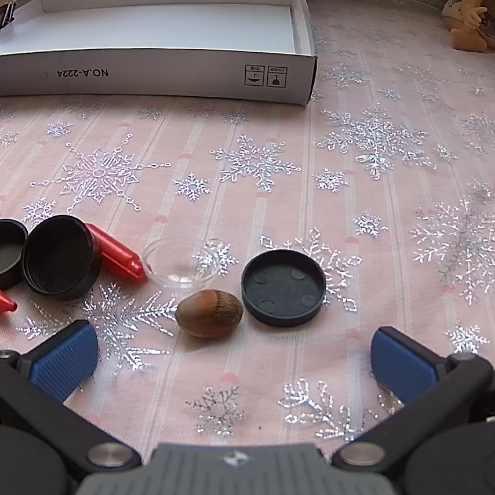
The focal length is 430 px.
1. Judging by the image, how wide do you think the black round lid located at (283, 282) is?
1.3 inches
2. In this picture, how far from the camera is the binder clip located at (3, 13)?
13.8 inches
3. Estimate the true distance between the black round lid located at (283, 282) and the binder clip located at (3, 13).
15.5 inches
